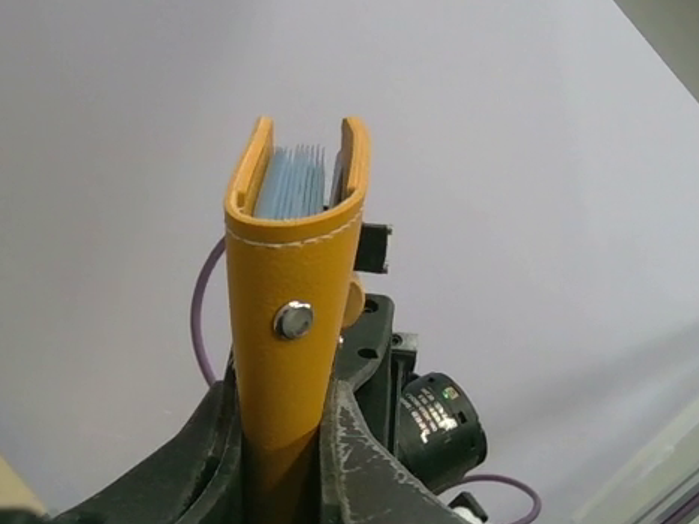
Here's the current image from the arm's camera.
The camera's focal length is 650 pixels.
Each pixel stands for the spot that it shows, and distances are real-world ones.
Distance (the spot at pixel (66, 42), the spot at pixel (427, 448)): 27.3 inches
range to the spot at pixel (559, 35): 30.5 inches
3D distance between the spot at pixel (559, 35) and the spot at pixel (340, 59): 10.2 inches
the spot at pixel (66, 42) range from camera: 30.3 inches
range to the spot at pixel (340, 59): 30.3 inches
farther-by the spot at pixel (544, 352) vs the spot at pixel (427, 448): 18.0 inches
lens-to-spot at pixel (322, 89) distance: 30.2 inches
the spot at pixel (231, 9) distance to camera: 30.3 inches
